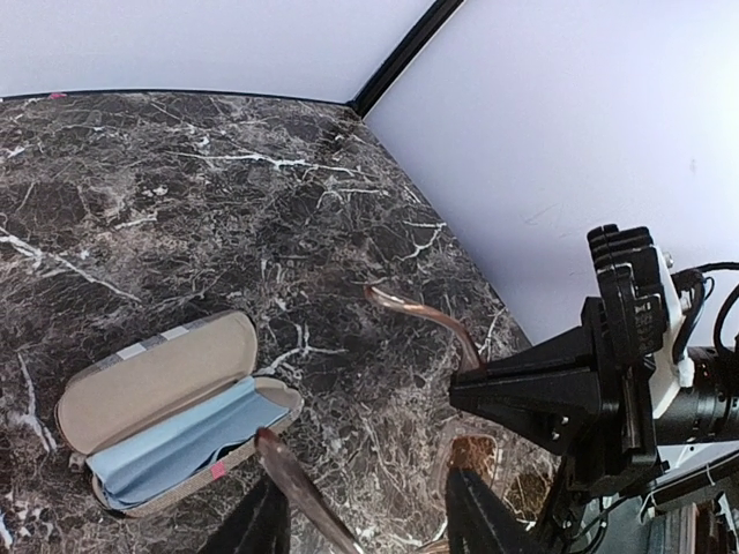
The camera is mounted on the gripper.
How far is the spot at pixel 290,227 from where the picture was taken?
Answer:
roughly 43.0 cm
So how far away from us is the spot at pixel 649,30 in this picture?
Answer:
roughly 42.4 cm
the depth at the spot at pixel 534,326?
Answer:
roughly 68.5 cm
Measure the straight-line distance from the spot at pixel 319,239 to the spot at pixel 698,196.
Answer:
roughly 57.8 cm
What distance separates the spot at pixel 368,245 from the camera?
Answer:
roughly 49.7 cm
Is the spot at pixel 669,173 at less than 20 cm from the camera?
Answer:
no
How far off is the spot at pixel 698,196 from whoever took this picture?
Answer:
roughly 45.0 cm
